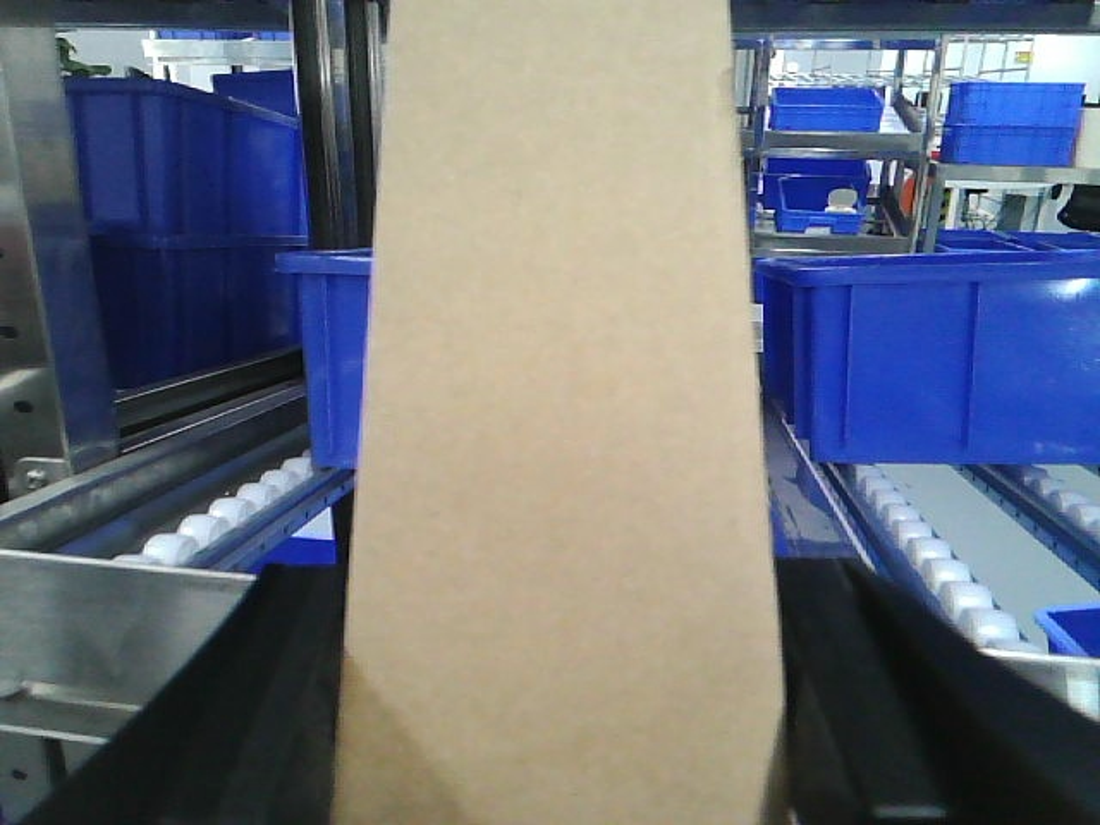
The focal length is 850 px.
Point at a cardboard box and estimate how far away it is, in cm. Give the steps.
Location: (559, 432)
Endpoints: (363, 412), (758, 412)
Span in pixels = 758 - 363 = 395 px
True span ≈ 4.3 cm
Depth = focal length · true span / span in pixels = 850 · 4.3 / 395 = 9.3 cm
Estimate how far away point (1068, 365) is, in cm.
69.1
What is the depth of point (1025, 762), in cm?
6.5
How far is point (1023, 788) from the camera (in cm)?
6.5
